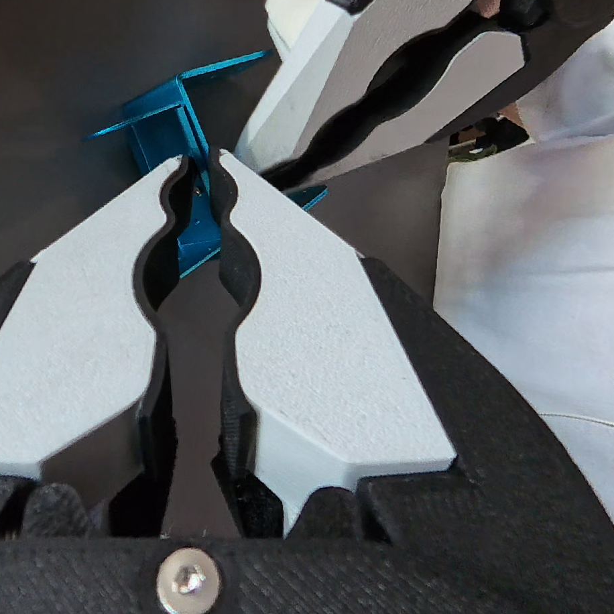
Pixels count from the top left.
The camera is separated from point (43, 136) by 13 centimeters.
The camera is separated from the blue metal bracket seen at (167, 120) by 14 centimeters.
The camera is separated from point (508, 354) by 29 centimeters.
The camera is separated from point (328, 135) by 18 centimeters.
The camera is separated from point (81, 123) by 14 centimeters.
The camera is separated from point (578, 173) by 31 centimeters.
